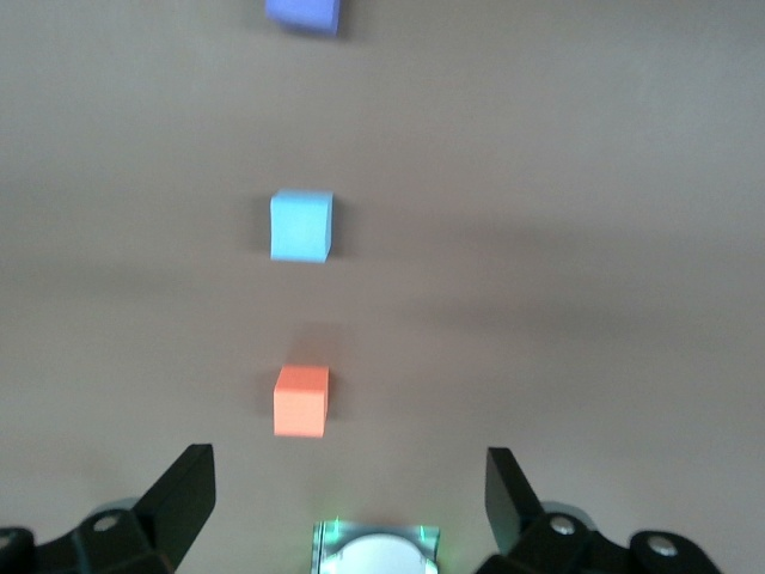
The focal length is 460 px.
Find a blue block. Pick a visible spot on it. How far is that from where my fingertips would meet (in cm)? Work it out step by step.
Where the fingertips would meet: at (355, 457), depth ≈ 16.4 cm
Blue block: at (301, 214), depth ≈ 47.5 cm
Forward = object depth - fingertip depth = 47.5 - 16.4 = 31.1 cm
Right of the fingertips ≈ -7.5 cm
Down from the fingertips ≈ -13.6 cm
Distance = √(forward² + right² + down²) = √(31.1² + (-7.5)² + (-13.6)²) = 34.8 cm
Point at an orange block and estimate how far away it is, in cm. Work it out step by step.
Position in the image: (301, 391)
Opposite edges: (299, 436), (302, 365)
Size in the image = √((302 - 299)² + (436 - 365)²) = 71 px
Actual size ≈ 8.8 cm
Distance = focal length × actual size / size in the image = 460 × 8.8 / 71 = 57.0 cm
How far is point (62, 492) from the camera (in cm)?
66.7
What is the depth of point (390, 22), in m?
0.469
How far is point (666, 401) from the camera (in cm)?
64.4
